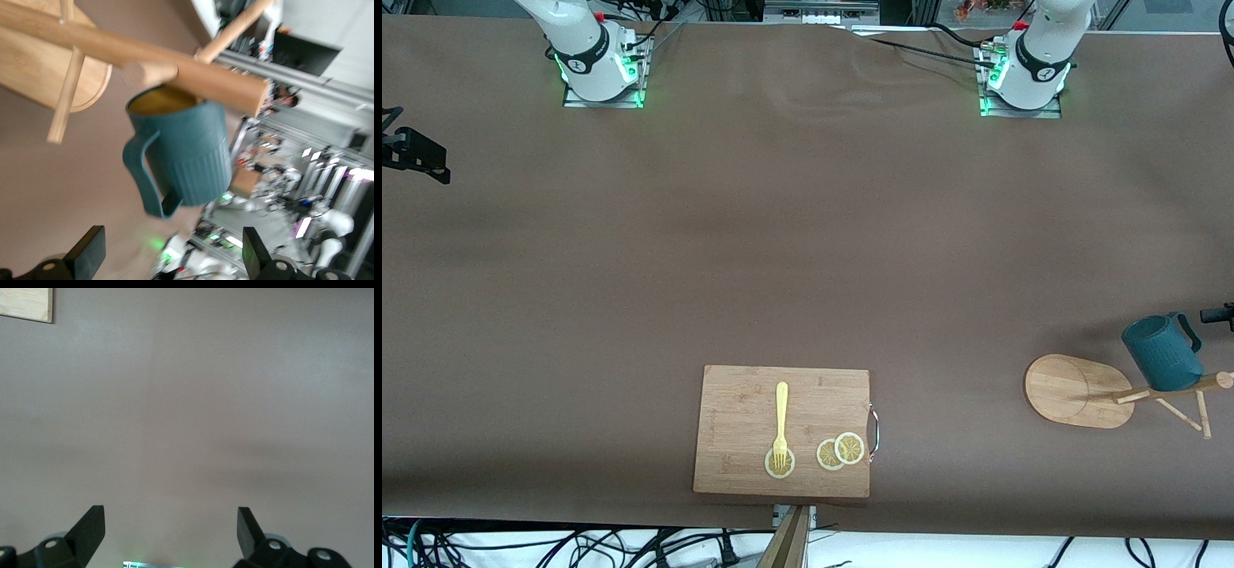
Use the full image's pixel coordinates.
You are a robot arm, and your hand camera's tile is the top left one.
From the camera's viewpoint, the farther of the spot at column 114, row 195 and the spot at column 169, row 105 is the spot at column 114, row 195.
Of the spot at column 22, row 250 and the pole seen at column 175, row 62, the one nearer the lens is the pole seen at column 175, row 62.
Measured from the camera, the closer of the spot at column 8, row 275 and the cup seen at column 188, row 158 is the spot at column 8, row 275.
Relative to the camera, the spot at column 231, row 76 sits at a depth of 5.8 in.
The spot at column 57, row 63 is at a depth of 12.6 in.
